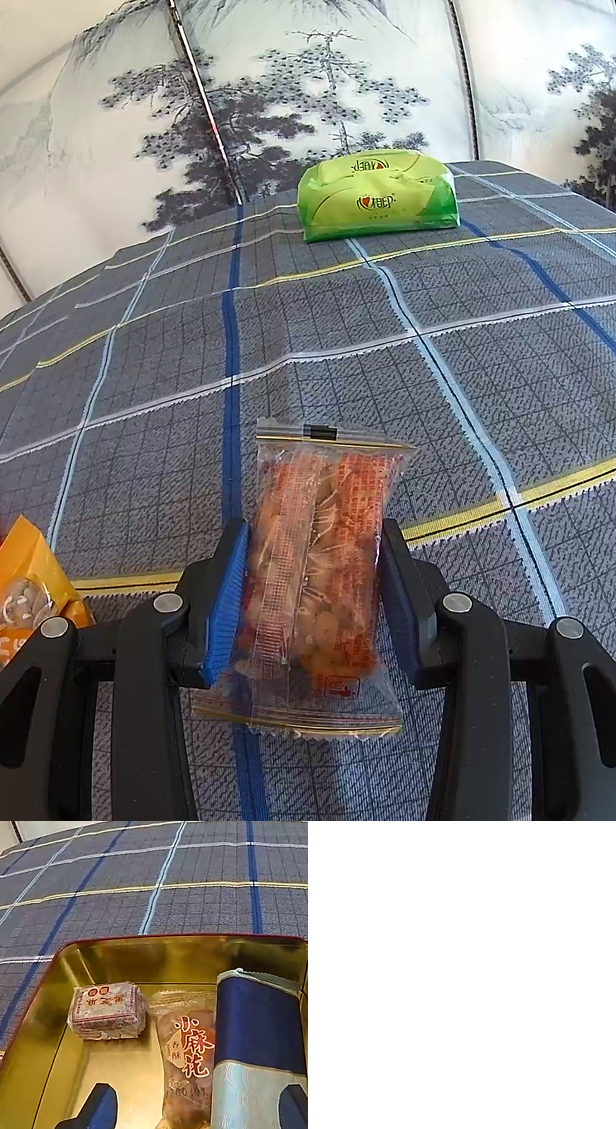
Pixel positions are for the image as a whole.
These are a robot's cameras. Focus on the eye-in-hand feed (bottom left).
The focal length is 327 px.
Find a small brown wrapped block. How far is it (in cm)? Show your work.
Position in the image: (108, 1011)
Opposite edges: (67, 1015), (146, 1009)
Span in the image = sqrt((146 - 67)^2 + (1015 - 1009)^2) = 79 px
Real span ≈ 5.5 cm
Depth = focal length * real span / span in the image = 327 * 5.5 / 79 = 22.8 cm
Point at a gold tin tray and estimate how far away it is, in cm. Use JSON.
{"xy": [26, 1070], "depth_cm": 18.2}
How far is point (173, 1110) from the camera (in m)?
0.168
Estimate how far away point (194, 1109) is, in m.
0.168
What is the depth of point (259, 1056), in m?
0.172
